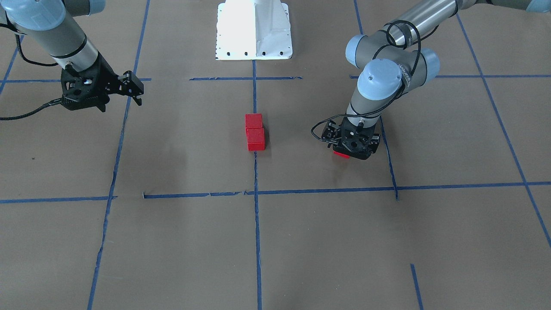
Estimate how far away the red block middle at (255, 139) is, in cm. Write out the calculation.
Opposite edges: (255, 128), (255, 150)
True span: about 6.5 cm
Span in the image = 150 - 128 = 22 px
Focal length: about 300 px
Depth = focal length * true span / span in the image = 300 * 6.5 / 22 = 88.6 cm
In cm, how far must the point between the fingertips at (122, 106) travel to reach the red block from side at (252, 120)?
34.2
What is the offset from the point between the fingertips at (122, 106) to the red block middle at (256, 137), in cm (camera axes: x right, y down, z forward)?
33.4, 7.5, 9.3
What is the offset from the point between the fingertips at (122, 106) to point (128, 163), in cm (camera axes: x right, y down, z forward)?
-3.2, 14.9, 9.8
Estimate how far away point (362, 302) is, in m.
0.73
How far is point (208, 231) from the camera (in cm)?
78.6
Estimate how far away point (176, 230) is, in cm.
78.4
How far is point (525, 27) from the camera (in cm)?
115.2
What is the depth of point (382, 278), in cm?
75.6
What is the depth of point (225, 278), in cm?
74.2
